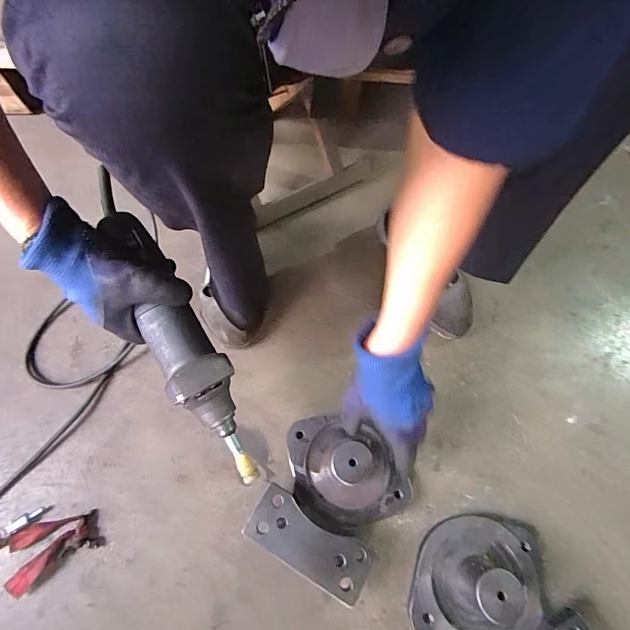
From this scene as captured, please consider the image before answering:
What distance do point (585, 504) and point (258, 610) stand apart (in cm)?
42.8

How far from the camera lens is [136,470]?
0.502 metres

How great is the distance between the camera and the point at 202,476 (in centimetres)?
49.9

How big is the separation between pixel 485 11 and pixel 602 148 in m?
0.165

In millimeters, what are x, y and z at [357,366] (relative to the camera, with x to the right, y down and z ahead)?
(44, 54, 398)

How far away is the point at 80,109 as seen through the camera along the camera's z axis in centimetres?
15.9

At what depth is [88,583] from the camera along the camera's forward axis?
453 mm

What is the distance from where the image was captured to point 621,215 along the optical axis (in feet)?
2.255

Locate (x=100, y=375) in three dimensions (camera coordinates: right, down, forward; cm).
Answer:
(-30.0, 8.4, 53.8)

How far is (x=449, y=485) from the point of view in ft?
1.645

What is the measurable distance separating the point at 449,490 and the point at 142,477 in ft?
1.306

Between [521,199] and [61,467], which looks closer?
[521,199]

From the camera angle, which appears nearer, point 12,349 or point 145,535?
point 145,535

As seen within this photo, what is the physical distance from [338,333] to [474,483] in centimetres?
26.8

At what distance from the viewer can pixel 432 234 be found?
0.315 m

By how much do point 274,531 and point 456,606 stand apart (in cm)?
22.3

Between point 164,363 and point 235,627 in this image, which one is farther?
point 235,627

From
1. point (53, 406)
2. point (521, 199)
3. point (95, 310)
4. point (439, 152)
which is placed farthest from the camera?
point (53, 406)

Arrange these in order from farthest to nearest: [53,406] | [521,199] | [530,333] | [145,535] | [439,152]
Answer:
[530,333]
[53,406]
[145,535]
[521,199]
[439,152]

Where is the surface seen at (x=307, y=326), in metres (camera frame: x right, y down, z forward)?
(-0.011, 0.017, 0.582)

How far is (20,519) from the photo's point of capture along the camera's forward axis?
475mm

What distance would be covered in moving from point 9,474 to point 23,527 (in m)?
0.071

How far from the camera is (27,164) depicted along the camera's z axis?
1.083 ft
